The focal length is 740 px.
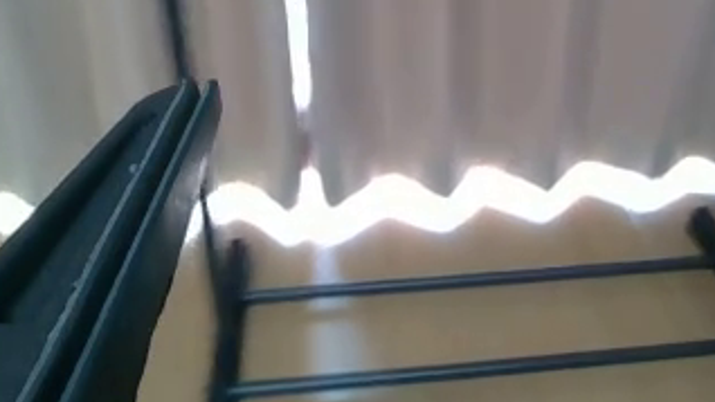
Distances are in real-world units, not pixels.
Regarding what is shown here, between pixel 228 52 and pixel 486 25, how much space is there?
371 millimetres

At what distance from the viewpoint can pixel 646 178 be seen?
1.188 m

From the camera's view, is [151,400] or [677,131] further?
[677,131]

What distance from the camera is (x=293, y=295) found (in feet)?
3.493

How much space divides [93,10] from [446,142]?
1.744ft

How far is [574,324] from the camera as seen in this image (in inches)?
39.49

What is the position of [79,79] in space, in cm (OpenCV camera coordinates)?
(-39.5, -17.7, 107.5)

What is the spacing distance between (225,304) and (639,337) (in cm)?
54.2

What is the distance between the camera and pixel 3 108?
1.096 m

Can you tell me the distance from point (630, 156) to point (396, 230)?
1.316 feet

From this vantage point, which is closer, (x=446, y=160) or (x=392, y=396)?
(x=392, y=396)

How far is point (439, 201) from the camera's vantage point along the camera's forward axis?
119.0 cm

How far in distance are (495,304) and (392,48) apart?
393 mm

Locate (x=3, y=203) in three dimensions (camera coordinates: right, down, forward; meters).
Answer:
(-0.552, -0.002, 1.209)

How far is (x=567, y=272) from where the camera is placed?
3.502ft

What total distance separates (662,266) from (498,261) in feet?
0.792

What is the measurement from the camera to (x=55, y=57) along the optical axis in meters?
1.044

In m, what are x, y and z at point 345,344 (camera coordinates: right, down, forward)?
(-0.016, 0.186, 1.001)

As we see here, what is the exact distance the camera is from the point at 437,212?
1185 mm

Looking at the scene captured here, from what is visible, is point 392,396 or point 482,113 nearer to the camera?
point 392,396

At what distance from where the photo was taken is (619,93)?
1108 millimetres
